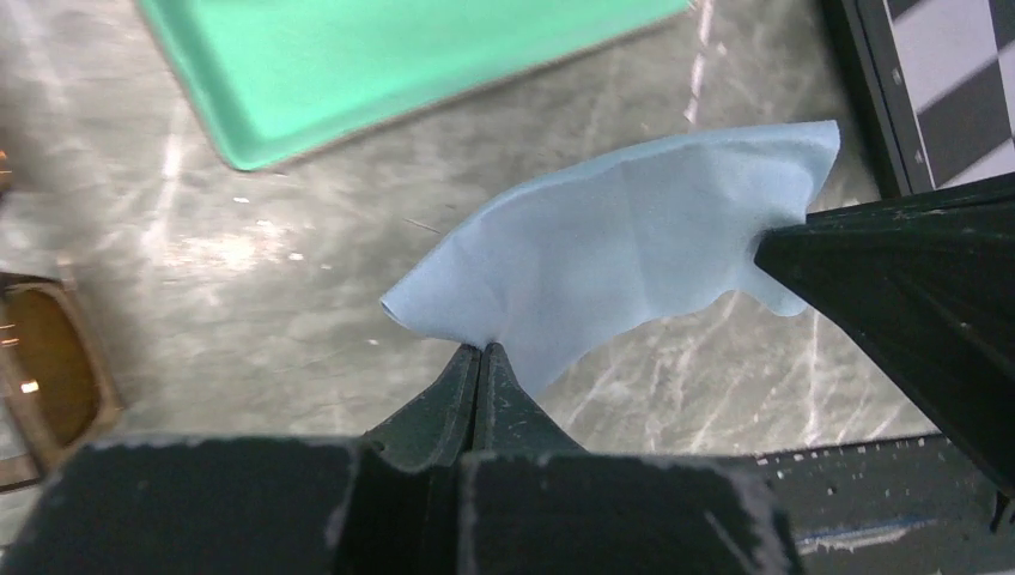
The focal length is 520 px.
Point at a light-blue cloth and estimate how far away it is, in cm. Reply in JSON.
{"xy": [611, 246], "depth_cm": 15.1}
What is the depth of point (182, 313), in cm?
18.7
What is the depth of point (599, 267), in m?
0.154
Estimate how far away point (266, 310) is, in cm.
19.2
